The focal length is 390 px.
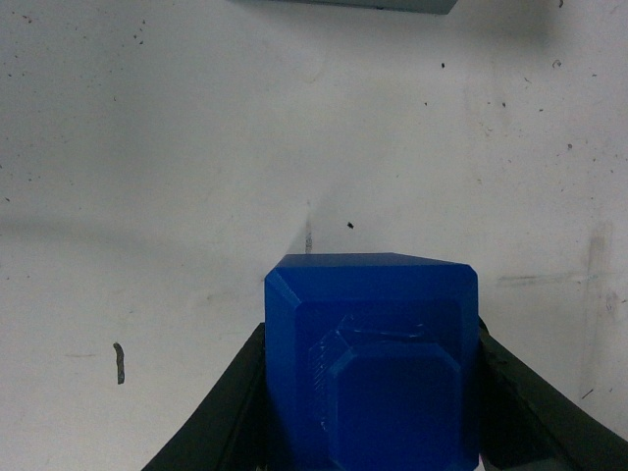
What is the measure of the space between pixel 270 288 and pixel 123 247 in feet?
0.30

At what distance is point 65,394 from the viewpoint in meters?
0.14

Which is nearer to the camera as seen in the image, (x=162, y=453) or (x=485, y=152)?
(x=162, y=453)

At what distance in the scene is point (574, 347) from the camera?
16.2 cm

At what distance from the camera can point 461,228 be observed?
0.16 meters

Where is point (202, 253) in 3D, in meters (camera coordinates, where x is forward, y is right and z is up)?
(0.149, -0.043, -0.005)

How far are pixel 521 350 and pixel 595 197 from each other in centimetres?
7.2

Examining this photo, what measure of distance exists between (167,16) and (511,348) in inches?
7.48

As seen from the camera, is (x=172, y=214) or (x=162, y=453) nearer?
(x=162, y=453)

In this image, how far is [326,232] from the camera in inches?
6.03

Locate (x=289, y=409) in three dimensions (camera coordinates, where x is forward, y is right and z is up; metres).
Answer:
(0.074, -0.005, -0.032)

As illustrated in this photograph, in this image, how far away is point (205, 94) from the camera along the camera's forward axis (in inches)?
5.89

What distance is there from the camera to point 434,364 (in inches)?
2.71

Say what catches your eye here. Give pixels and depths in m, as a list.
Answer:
- block (373,368): 0.068 m

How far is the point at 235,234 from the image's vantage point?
150mm

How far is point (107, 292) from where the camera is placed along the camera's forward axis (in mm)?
146

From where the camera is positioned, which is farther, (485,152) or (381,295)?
(485,152)

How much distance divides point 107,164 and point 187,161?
0.098 feet
